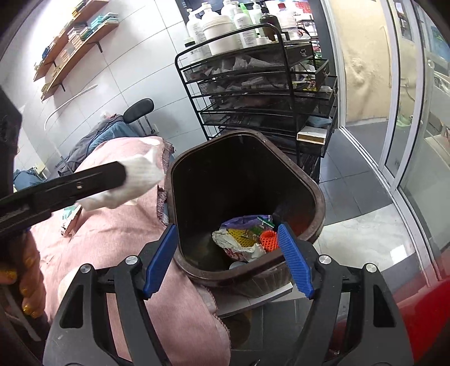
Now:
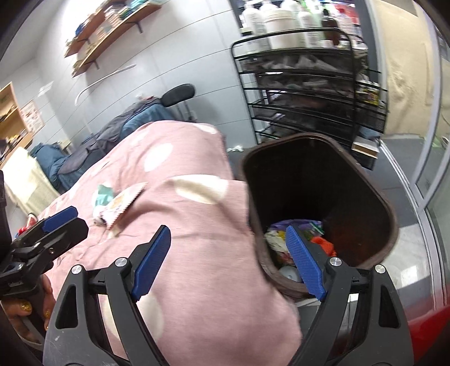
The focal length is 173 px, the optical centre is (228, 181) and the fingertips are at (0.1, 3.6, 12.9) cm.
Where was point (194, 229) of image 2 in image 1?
[114, 224]
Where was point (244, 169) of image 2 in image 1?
[173, 173]
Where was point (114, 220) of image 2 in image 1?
[68, 225]
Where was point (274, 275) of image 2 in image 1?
[181, 263]
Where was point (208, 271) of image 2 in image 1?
[120, 257]
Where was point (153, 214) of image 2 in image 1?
[92, 217]
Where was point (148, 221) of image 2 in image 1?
[88, 223]
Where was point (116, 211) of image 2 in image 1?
[70, 219]
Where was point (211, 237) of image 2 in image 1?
[126, 230]
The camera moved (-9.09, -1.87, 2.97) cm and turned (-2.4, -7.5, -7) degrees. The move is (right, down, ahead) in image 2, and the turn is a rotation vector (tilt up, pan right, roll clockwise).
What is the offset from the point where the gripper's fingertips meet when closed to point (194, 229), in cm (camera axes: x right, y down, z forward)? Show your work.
In image 1: (114, 224)
Lens distortion: too large to triangulate
Depth by eye ~ 17.0 cm
Right of the camera ~ -3.5 cm
Down from the camera ~ 4.9 cm
From the fingertips = (right, down, depth) - fingertips = (-3.5, 4.9, 17.0) - (0.1, 3.6, 12.9) = (-3.6, 1.3, 4.1) cm
Between the fingers? no
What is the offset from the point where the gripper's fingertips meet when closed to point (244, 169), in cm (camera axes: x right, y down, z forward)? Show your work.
In image 1: (173, 173)
Lens distortion: small
Corrected for the turn = (173, 173) rotated by (2.4, 7.5, 7) degrees = (199, 161)
Parallax in x = 199 - 244 = -45 px
Pixels from centre = 199 - 228 = -29 px
Depth = (focal length * move right - pixels from centre * move ahead) / parallax = (173 * (-9.09) - (-29) * 2.97) / (-45) = (-1572.57 - (-86.13)) / (-45) = -1486.44 / (-45) = 33.0 cm
Right of the camera ~ 3.2 cm
Down from the camera ~ -2.4 cm
From the fingertips = (right, down, depth) - fingertips = (3.2, -2.4, 33.0) - (0.1, 3.6, 12.9) = (3.1, -6.0, 20.1) cm
Between the fingers? no
